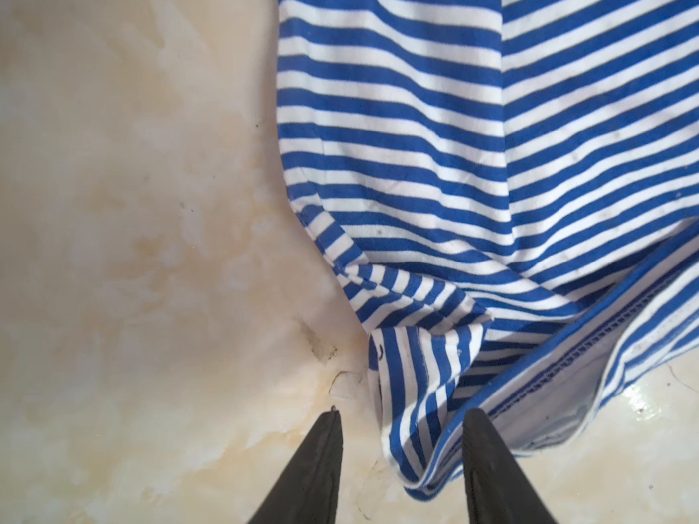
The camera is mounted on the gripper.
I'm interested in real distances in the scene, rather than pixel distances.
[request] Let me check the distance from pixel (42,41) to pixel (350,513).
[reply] 7.9 inches
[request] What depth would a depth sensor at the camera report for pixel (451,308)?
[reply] 4.8 inches
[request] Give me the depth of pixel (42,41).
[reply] 4.4 inches
